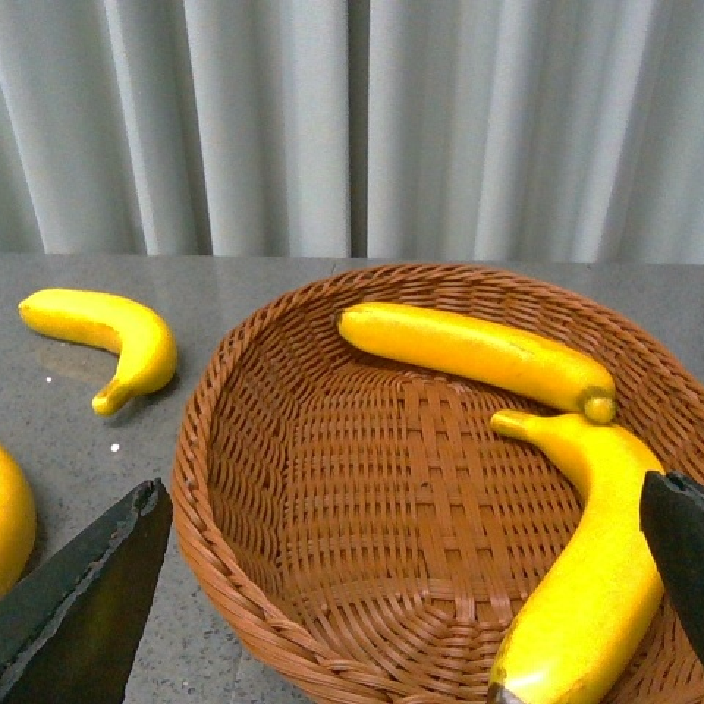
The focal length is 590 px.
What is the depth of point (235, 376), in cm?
32.5
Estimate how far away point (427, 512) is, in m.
0.299
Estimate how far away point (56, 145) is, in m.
0.614
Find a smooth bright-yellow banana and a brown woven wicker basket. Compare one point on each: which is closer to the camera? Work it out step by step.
Smooth bright-yellow banana: at (508, 358), depth ≈ 36.5 cm
Brown woven wicker basket: at (364, 531), depth ≈ 28.8 cm
Comparison: 28.8 < 36.5
Answer: brown woven wicker basket
